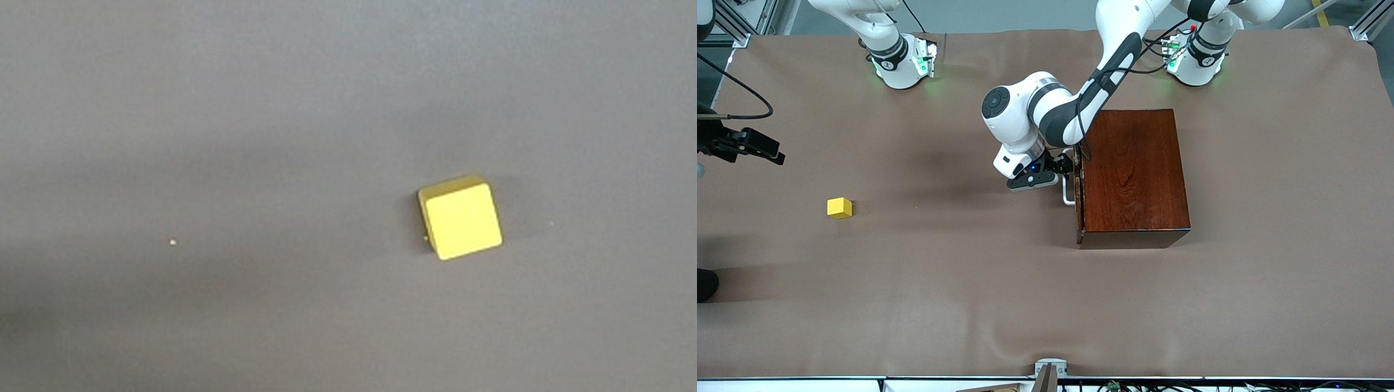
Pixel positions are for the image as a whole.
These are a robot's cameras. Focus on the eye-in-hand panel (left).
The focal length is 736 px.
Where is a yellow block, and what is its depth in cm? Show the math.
Pixel: (463, 220)
Opposite edges: (450, 180), (469, 253)
Apparent span = sqrt((469 - 450)**2 + (253 - 180)**2) = 75 px
Physical span ~ 5.8 cm
Distance = focal length * physical span / apparent span = 736 * 5.8 / 75 = 56.9 cm
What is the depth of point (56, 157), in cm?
59.7
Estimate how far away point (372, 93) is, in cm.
58.4
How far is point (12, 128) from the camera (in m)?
0.59
